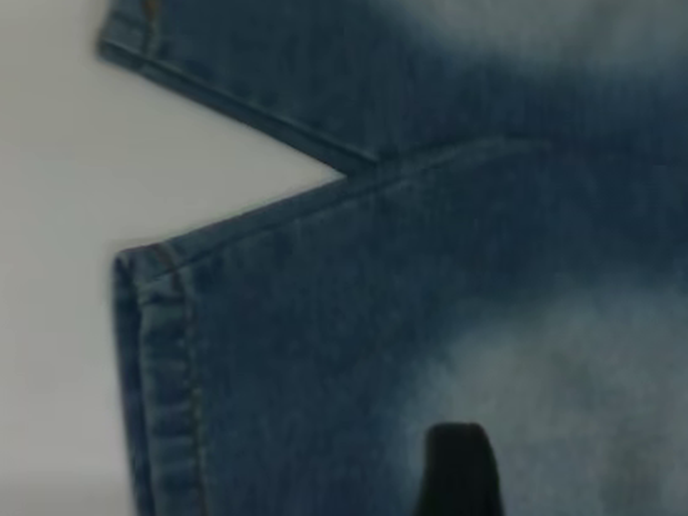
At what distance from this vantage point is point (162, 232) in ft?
0.976

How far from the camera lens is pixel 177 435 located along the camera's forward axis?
0.957 ft

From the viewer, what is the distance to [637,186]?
331 mm

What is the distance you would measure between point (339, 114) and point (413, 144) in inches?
0.97

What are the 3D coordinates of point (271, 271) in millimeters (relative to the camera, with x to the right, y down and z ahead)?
(-21, 4, 301)

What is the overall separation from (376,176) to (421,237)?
23mm

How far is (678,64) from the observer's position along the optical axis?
33.9 centimetres

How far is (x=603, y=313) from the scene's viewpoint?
0.323 metres

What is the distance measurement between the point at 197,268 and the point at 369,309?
52mm

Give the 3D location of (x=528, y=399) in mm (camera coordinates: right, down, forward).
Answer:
(57, 44, 313)

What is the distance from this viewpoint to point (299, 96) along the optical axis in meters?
0.307

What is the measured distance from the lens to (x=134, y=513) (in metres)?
0.289

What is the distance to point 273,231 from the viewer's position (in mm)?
303

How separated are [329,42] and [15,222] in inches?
4.16

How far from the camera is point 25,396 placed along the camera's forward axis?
284 mm

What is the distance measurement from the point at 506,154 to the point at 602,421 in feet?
0.290

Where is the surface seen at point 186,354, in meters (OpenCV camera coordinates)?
(-0.045, 0.028, 0.292)

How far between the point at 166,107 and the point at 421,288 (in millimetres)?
93
